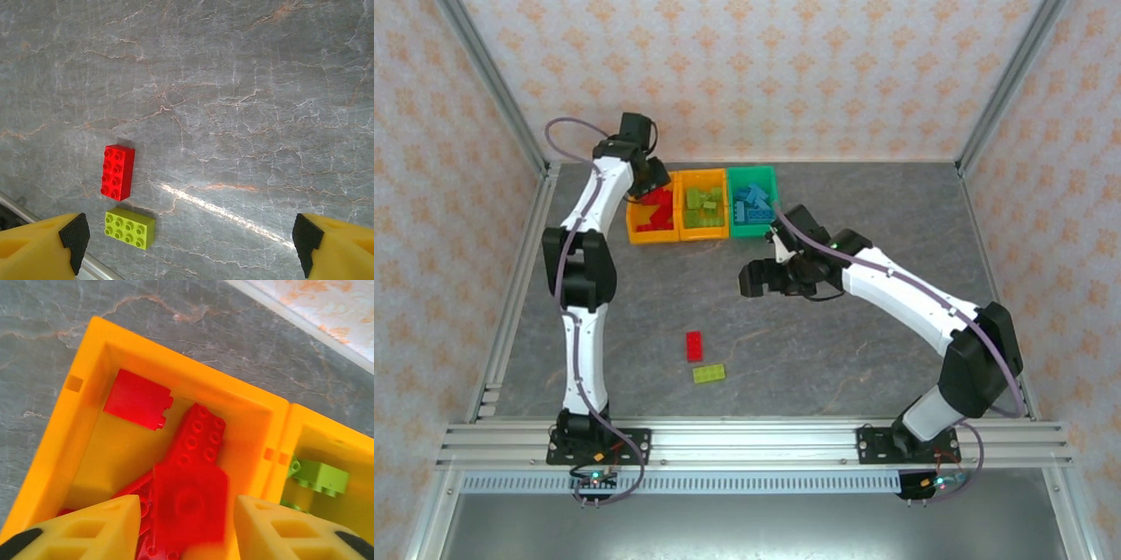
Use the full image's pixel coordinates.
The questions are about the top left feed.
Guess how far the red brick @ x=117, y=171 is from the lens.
about 271 mm
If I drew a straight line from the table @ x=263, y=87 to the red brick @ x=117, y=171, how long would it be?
about 187 mm
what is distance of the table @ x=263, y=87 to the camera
about 217 mm
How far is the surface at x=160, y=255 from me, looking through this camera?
about 284 mm
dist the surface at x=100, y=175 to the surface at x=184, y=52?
about 198 mm
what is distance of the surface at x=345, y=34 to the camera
about 187 mm
